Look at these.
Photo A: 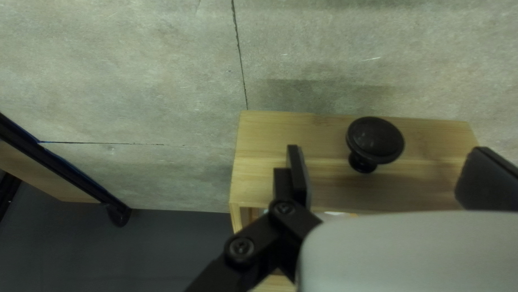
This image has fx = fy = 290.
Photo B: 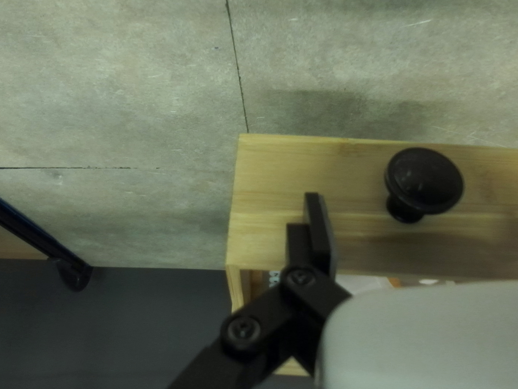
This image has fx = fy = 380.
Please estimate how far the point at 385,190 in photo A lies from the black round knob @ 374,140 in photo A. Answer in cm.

3.4 centimeters

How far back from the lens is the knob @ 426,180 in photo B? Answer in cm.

16.1 centimeters

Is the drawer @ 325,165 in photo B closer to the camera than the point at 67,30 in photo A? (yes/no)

Yes

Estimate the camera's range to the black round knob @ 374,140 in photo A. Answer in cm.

16.1 centimeters

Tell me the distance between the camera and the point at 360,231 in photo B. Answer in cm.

17.2 centimeters

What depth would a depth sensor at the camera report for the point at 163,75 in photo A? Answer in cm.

27.6 centimeters

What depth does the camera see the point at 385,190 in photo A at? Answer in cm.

17.3 centimeters

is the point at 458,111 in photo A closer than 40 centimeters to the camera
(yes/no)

Yes

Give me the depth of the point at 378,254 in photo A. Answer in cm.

7.0 centimeters

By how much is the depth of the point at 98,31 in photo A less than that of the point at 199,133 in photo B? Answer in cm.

9.3 centimeters

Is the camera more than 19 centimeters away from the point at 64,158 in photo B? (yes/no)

Yes

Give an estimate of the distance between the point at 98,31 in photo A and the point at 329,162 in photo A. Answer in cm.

21.1 centimeters

